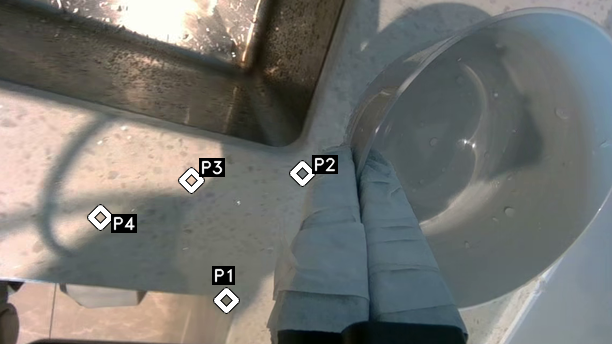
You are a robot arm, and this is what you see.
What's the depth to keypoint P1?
About 22.7 cm.
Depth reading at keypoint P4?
It's roughly 18.8 cm from the lens.
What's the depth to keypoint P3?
Somewhere near 19.4 cm.
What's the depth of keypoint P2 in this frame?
Looks like 21.0 cm.
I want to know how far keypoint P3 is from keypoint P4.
It's about 5.1 cm.
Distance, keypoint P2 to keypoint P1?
Roughly 9.9 cm.
